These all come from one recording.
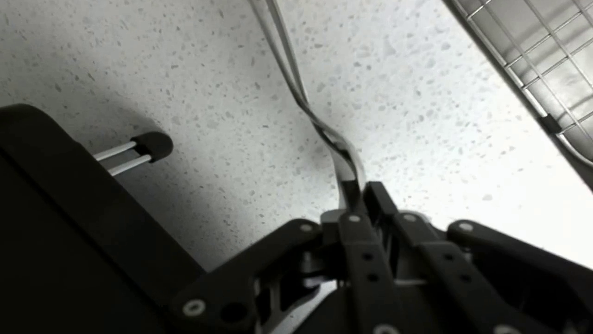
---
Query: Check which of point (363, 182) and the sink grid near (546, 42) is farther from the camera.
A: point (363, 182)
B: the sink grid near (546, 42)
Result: B
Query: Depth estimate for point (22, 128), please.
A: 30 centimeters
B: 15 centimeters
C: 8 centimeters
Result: B
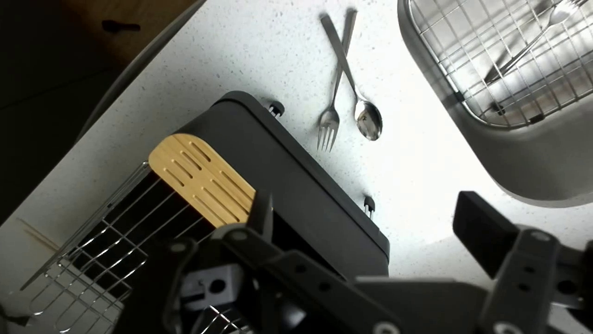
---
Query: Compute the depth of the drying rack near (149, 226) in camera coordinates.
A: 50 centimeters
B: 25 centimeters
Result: A
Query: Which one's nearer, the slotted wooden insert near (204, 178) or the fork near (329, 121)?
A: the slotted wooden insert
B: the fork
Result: A
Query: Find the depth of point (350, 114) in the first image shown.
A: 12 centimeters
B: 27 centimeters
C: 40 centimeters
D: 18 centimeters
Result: D
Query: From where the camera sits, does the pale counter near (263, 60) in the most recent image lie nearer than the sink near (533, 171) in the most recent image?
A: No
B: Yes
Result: B
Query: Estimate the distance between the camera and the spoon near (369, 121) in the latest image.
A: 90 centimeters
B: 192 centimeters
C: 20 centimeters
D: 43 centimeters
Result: D
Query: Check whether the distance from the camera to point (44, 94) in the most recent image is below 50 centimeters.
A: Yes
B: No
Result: B
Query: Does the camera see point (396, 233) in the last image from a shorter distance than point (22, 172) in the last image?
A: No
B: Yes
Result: B
